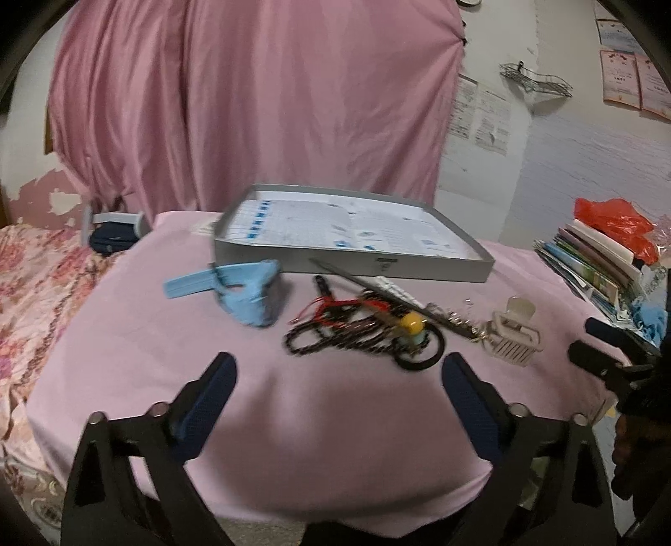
depth of the spot at pixel <531, 284>
Report lengths in mm. No need to be exact. Leave out the unit.

336

In this picture, how far from the camera is the spot at pixel <433, 281> (mm)? No need to be exact. Leave out the unit.

295

Let me know whether the spot at pixel <257, 306> is farther from the camera than 360mm. (Y/N)

N.

Distance of the spot at pixel <456, 464> from the lens (mm)? No need to be exact. Leave out the unit.

116

